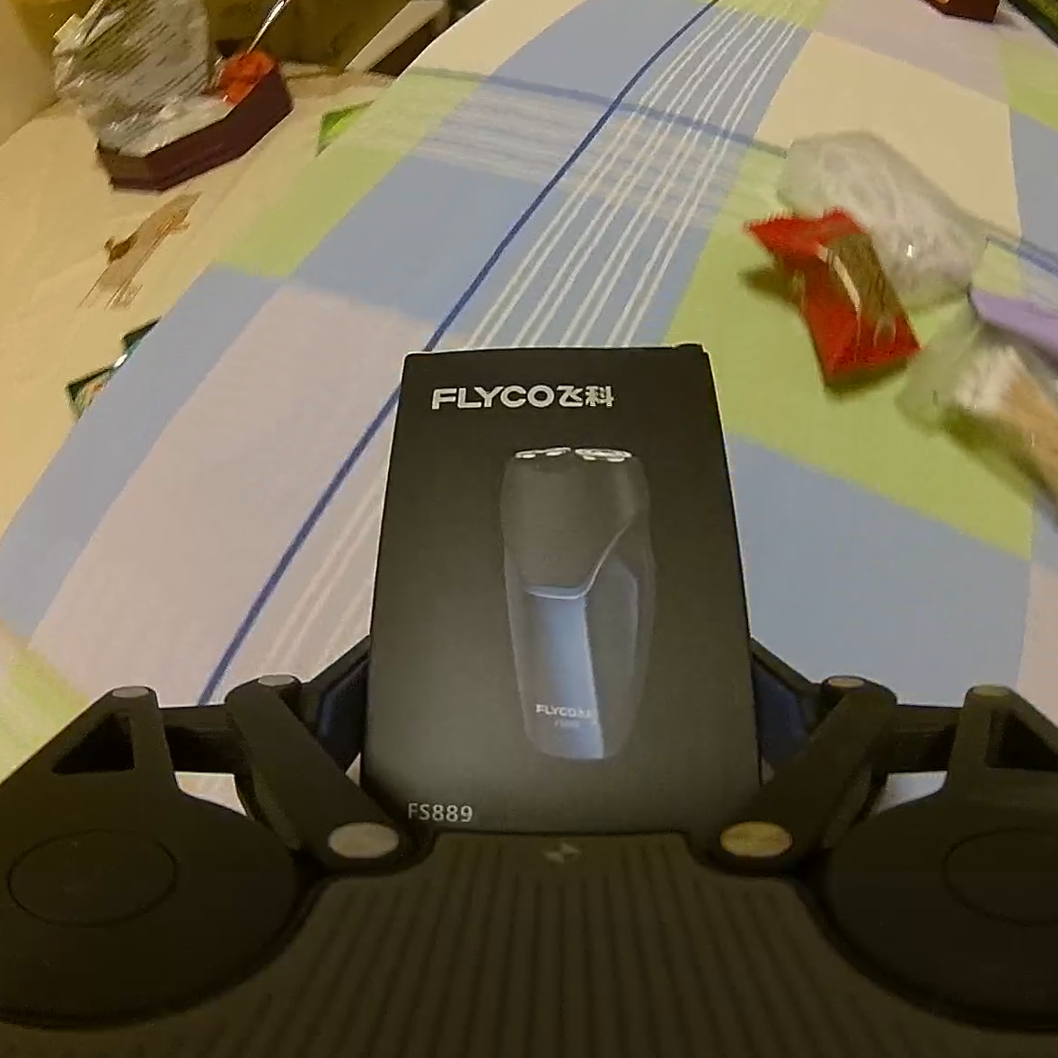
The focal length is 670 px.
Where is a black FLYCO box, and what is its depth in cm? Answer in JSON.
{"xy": [560, 628], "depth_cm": 11.6}
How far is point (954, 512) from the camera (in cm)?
19.3
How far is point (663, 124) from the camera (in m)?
0.29
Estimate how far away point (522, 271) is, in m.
0.24
